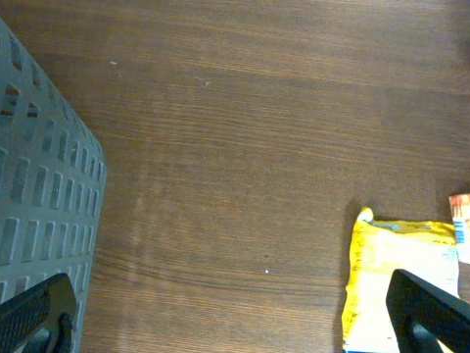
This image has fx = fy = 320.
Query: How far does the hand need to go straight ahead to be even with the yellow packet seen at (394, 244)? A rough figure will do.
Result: 21 cm.
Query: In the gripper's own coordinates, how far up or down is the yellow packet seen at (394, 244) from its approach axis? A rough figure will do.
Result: Down 15 cm.
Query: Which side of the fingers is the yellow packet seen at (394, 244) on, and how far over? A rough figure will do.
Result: Right 18 cm.
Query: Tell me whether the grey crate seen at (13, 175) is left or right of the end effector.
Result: Left.
